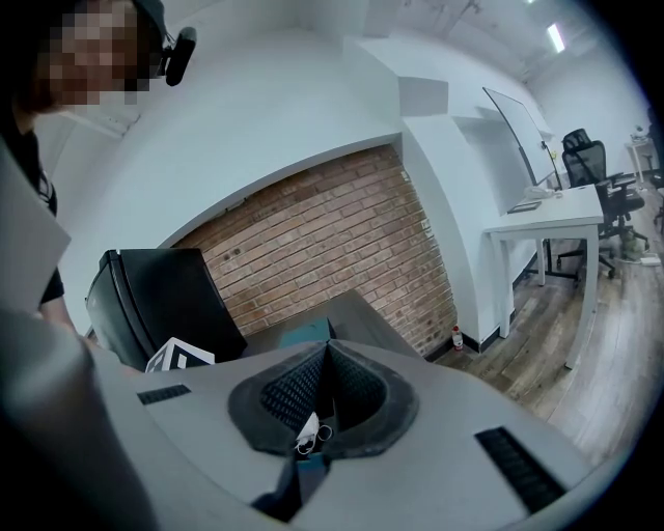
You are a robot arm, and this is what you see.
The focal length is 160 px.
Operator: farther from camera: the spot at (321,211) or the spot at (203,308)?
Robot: The more distant is the spot at (321,211).
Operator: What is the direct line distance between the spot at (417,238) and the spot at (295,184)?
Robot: About 0.753 m apart.
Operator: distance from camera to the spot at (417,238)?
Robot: Looks like 0.843 m.
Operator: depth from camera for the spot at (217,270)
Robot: Maybe 0.762 m.
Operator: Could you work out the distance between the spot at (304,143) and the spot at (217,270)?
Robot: Straight line: 0.803 m.
